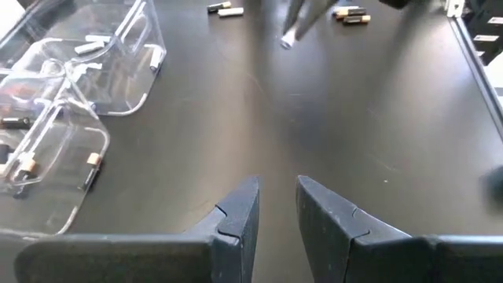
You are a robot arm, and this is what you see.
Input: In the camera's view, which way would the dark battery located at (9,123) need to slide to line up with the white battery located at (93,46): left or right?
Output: right
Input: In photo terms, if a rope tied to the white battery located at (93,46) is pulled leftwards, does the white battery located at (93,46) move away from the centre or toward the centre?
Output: away from the centre
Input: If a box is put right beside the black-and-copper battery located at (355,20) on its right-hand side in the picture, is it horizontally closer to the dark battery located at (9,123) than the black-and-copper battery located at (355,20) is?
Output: no
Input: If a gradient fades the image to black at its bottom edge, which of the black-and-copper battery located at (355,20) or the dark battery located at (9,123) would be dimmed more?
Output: the dark battery
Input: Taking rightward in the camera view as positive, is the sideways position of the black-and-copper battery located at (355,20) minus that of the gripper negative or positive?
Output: positive
